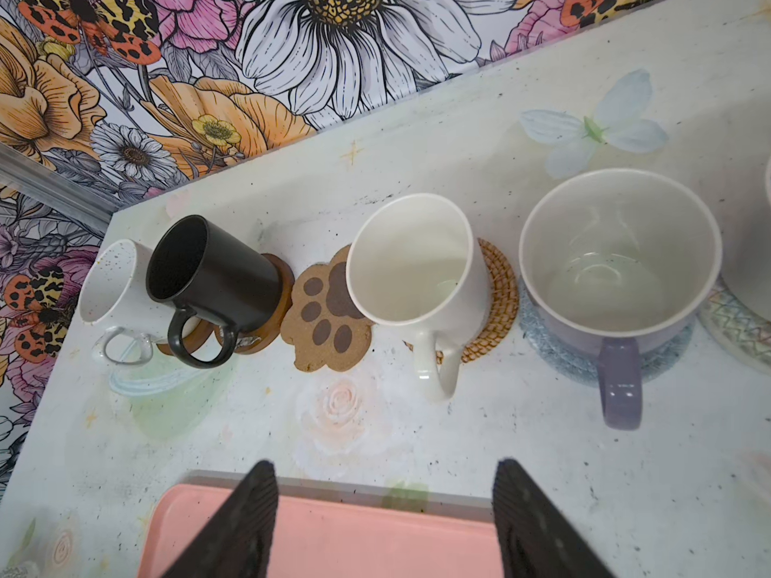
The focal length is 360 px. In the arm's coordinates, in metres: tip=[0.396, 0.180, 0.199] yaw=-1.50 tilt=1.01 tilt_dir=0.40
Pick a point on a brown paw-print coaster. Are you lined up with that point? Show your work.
Brown paw-print coaster: at (327, 330)
Spot straight below the gripper: (508, 470)
Error right in the image ≈ -0.150 m
Error up in the image ≈ 0.112 m
Image right, in the arm's axes = (cos(yaw), sin(yaw)) = (cos(-1.50), sin(-1.50)) = (0.071, -0.997)
Image up, in the arm's axes = (-sin(yaw), cos(yaw)) = (0.997, 0.071)
Move = error right · image right + error up · image up = -0.150 · (0.071, -0.997) + 0.112 · (0.997, 0.071) = (0.101, 0.158) m
New position = tip + move = (0.396, 0.180) + (0.101, 0.158) = (0.497, 0.338) m
Distance to move = √(0.101² + 0.158²) = 0.188 m
Lined up (within 0.02 m)? 0.188 ≥ 0.02, so no
